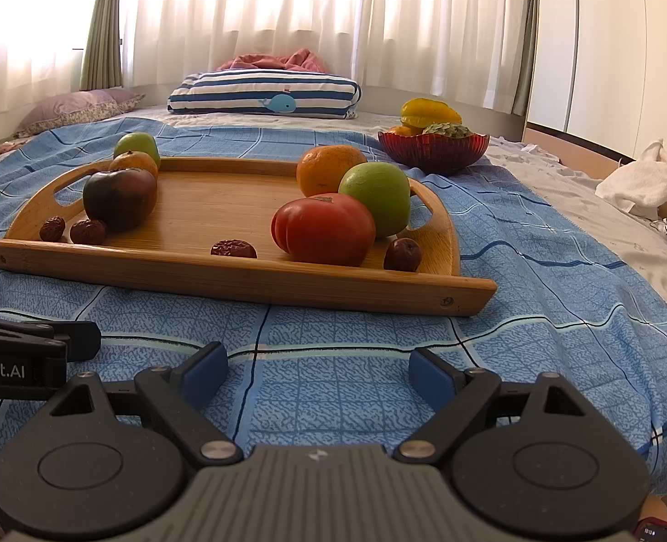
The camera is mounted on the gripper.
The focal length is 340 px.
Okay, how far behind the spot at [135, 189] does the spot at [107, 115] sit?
roughly 95.7 centimeters
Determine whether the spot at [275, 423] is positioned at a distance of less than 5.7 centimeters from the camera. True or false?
false
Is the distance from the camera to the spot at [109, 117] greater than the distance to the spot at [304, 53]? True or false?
false
